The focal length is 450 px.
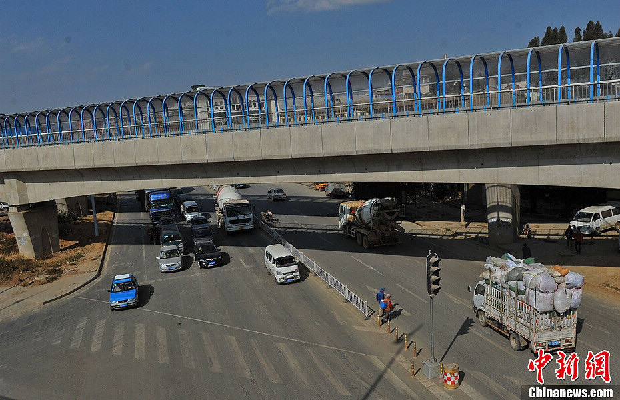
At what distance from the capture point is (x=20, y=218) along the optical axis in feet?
99.5

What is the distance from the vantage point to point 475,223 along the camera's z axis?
3409 centimetres

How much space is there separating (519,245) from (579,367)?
15007 mm

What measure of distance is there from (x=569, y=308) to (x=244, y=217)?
83.7ft

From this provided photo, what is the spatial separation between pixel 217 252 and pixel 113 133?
47.8ft

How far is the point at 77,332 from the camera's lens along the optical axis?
61.1ft

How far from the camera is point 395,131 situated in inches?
744

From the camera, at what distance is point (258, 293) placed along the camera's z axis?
21.6 m

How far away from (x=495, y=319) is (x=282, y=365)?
7.30 meters

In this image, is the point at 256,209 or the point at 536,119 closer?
the point at 536,119

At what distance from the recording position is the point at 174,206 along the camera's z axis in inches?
1763

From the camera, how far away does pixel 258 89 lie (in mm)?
27094

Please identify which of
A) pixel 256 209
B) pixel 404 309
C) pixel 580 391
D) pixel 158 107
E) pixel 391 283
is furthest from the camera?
pixel 256 209

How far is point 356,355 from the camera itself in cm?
1455

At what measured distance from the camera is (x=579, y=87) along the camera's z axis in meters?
19.6

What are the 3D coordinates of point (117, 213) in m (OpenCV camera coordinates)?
(-22.10, 1.49, 51.31)

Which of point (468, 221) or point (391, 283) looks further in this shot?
point (468, 221)

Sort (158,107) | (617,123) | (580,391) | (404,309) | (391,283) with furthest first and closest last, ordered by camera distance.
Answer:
(158,107) → (391,283) → (404,309) → (617,123) → (580,391)

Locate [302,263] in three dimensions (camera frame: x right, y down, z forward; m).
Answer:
(-0.44, 3.68, 25.92)

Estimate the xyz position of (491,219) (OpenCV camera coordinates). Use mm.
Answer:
(11177, 1173, 27672)

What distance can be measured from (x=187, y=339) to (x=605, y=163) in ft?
53.7

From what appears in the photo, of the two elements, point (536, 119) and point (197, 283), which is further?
point (197, 283)

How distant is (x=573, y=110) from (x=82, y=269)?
2840cm
